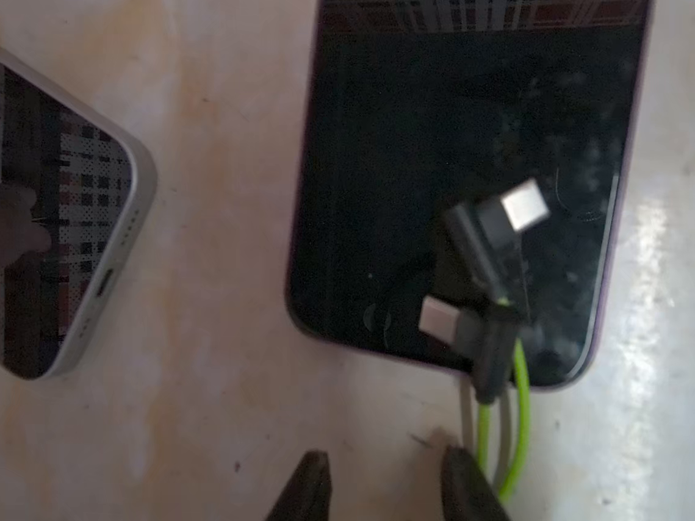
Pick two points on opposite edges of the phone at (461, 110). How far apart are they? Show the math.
True size ~ 7.2 cm
Edge pixels: (311, 87), (630, 136)
Apparent size = sqrt((630 - 311)**2 + (136 - 87)**2) = 323 px
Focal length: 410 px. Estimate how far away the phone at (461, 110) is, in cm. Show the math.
Depth = focal length * true size / apparent size = 410 * 7.2 / 323 = 9.1 cm
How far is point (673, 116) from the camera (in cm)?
8.9
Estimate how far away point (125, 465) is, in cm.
11.8
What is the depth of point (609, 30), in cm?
8.6
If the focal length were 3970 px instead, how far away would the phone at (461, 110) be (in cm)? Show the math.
Depth = focal length * true size / apparent size = 3970 * 7.2 / 323 = 88.5 cm
